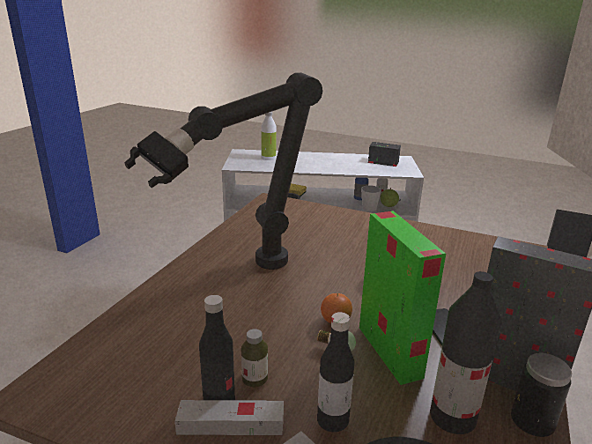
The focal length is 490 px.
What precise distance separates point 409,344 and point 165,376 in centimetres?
49.5

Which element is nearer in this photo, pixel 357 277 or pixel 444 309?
pixel 444 309

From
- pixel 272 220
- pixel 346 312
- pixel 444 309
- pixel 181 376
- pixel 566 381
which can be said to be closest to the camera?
pixel 566 381

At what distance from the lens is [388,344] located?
3.357ft

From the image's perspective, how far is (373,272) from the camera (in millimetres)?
1054

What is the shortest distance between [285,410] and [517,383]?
47.0 centimetres

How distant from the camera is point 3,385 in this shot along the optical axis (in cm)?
204.2

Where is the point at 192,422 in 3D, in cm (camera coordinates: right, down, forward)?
(-18.0, 35.0, 86.9)

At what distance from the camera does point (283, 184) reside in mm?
1317

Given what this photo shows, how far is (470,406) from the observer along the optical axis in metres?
0.86

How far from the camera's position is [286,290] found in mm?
1304

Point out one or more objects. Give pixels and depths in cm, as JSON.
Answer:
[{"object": "bottle", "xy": [336, 377], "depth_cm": 83.4}, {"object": "box", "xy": [538, 304], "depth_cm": 89.1}]

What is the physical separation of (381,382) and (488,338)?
0.29 m

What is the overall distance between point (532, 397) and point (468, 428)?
0.419 ft

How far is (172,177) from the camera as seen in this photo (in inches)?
46.90

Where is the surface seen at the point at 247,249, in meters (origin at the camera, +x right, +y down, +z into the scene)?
(-0.145, 0.084, 1.501)

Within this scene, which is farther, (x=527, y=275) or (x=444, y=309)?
(x=444, y=309)

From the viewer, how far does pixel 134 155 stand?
120.2 centimetres
